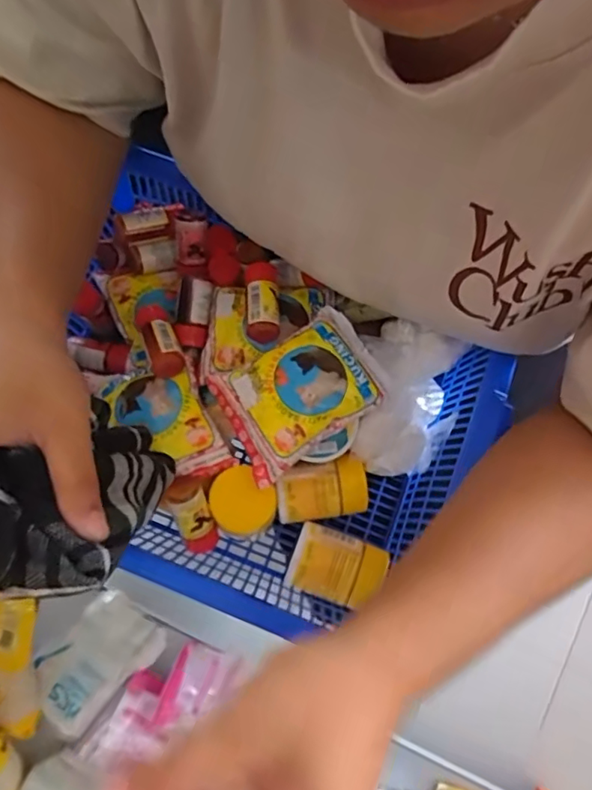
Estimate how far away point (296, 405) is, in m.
0.360
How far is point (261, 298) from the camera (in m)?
0.386
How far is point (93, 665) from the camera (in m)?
0.699
